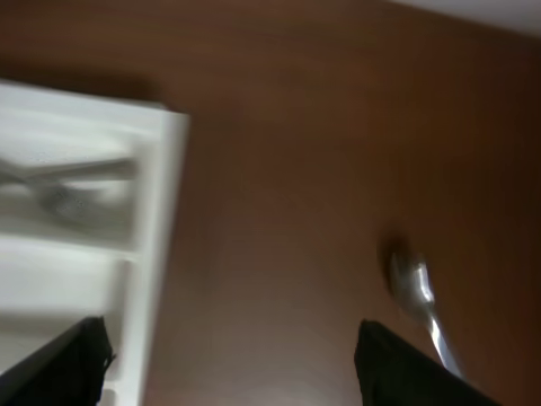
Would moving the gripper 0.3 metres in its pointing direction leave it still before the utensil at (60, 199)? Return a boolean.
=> false
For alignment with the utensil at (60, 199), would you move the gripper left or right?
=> left
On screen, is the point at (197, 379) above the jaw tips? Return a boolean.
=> false
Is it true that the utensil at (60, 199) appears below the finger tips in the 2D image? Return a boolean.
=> false
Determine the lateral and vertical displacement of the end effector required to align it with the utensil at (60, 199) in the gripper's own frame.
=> left 0.149 metres, then down 0.059 metres
